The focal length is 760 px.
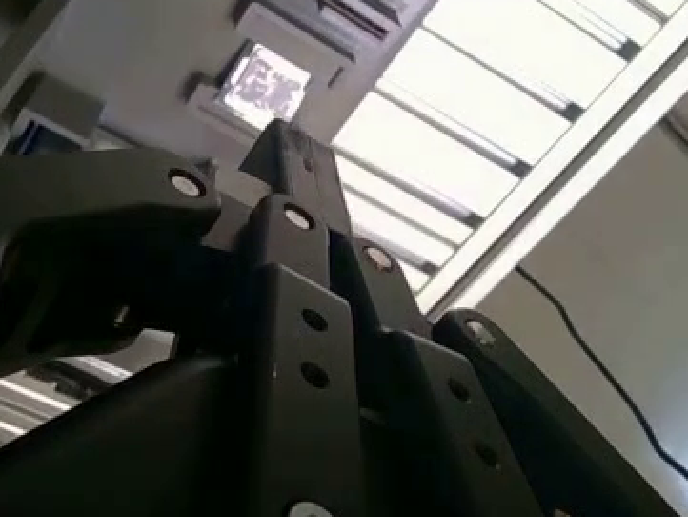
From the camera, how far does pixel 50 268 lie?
91 mm

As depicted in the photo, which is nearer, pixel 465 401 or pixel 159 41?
pixel 465 401

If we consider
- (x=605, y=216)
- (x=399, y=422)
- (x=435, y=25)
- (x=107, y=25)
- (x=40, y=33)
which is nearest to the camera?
(x=399, y=422)

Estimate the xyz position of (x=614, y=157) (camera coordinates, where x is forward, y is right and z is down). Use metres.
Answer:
(0.408, 0.141, -0.054)

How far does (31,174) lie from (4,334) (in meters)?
0.020

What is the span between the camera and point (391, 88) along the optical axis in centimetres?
37.4

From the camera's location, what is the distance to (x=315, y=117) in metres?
0.371

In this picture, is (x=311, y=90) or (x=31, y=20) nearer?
(x=31, y=20)

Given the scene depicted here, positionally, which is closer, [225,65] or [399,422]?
[399,422]

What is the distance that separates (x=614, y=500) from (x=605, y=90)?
326 mm

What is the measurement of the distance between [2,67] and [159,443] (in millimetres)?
218

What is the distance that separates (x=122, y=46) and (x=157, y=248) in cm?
26.9

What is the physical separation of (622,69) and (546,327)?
118.0 cm

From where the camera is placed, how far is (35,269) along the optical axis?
0.089 m

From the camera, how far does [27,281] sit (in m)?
0.089

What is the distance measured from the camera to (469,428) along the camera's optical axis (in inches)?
3.45

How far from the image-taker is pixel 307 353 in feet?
0.280

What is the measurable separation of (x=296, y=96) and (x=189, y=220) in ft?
0.866

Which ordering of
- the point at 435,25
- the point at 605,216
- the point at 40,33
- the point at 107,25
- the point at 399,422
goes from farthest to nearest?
the point at 605,216, the point at 435,25, the point at 107,25, the point at 40,33, the point at 399,422

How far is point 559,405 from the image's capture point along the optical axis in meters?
0.110

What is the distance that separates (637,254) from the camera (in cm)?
140.1

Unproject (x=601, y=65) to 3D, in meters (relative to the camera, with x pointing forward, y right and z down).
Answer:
(0.377, 0.126, -0.095)

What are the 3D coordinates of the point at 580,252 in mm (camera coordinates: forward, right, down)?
(1384, 414, -14)
